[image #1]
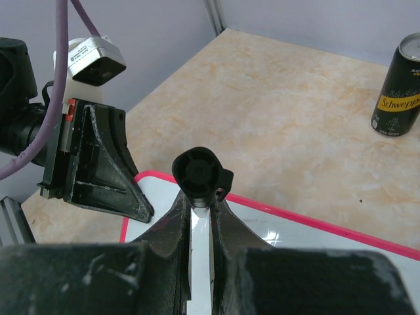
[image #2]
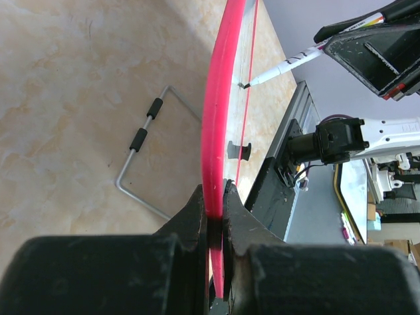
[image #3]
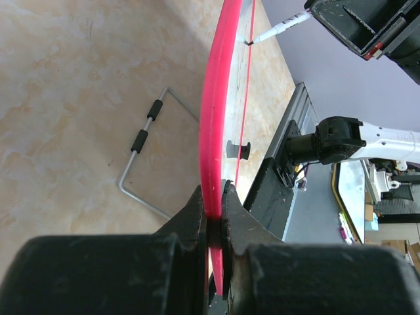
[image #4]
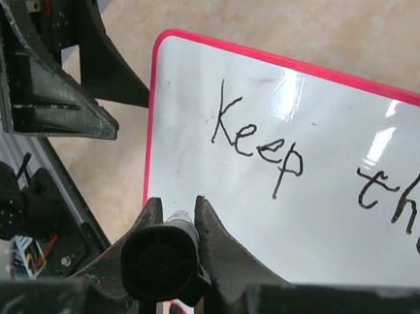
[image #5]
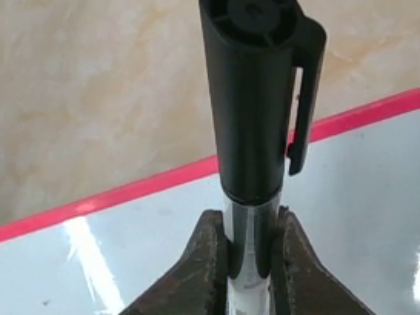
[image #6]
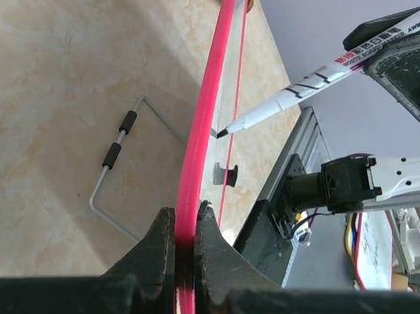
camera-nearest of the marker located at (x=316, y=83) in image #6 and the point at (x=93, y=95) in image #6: marker located at (x=316, y=83) in image #6
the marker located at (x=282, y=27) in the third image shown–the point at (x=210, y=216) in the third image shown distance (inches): 10.7
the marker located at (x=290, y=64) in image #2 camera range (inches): 9.1
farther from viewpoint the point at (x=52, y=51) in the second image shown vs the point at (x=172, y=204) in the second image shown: point at (x=172, y=204) in the second image shown
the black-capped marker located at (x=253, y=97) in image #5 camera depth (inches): 3.0
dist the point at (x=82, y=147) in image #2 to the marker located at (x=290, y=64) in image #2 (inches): 7.9
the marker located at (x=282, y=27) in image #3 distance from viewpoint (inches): 11.6
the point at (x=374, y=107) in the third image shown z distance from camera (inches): 30.4
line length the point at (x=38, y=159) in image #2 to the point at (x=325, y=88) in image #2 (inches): 31.4
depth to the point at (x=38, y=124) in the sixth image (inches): 10.9
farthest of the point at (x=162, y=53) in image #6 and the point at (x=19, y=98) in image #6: point at (x=162, y=53) in image #6
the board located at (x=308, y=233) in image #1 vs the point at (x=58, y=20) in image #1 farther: board located at (x=308, y=233) in image #1
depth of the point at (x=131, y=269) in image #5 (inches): 8.8
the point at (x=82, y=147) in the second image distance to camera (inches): 9.2
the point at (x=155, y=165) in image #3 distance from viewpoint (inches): 11.6
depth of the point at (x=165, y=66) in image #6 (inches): 17.1
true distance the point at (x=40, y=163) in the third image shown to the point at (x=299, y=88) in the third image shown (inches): 28.9
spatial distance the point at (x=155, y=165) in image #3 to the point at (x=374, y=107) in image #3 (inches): 29.6
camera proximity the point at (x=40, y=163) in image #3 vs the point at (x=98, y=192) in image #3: point at (x=40, y=163) in image #3
